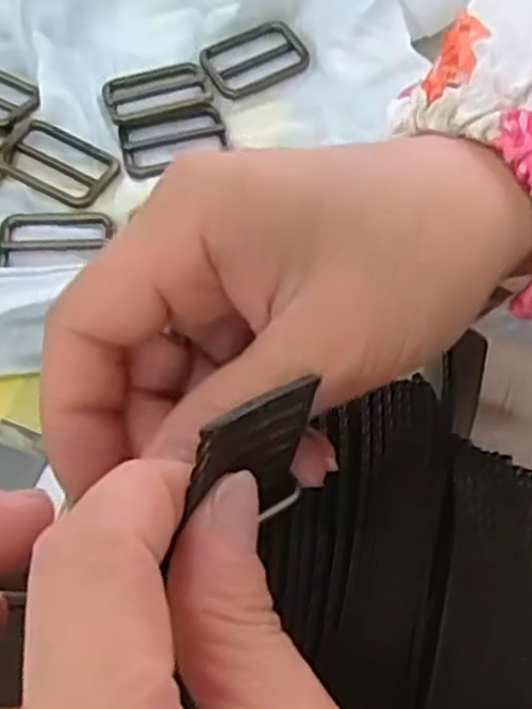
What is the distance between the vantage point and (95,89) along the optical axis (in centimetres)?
33.6

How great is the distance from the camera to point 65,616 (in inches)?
3.84

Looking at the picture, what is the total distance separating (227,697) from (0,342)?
18.8 cm

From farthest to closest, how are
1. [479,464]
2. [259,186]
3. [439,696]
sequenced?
[479,464] → [439,696] → [259,186]

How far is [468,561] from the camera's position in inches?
8.34

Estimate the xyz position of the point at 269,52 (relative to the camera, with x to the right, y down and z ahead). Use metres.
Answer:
(0.003, -0.128, 0.345)

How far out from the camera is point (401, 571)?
0.694ft

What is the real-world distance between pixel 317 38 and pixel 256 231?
0.217m

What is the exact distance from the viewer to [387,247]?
5.99 inches

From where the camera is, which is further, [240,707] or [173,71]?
[173,71]

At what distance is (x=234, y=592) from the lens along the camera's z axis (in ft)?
0.399

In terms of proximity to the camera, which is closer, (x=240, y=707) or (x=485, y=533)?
(x=240, y=707)

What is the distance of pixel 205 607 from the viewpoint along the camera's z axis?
11.8 cm

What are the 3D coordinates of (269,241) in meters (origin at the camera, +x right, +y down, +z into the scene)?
(0.001, -0.021, 0.150)

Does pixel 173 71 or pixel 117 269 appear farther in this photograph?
pixel 173 71

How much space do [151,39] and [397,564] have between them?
0.841 feet

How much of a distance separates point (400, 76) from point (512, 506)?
187 mm

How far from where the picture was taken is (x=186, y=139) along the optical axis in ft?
1.054

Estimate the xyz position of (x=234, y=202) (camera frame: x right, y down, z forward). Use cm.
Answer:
(-0.6, -2.8, 14.9)

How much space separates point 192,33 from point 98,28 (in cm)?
4.1

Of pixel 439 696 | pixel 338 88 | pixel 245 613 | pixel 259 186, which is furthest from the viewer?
pixel 338 88

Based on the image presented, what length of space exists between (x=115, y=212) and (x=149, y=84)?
0.213 ft

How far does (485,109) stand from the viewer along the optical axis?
0.169m
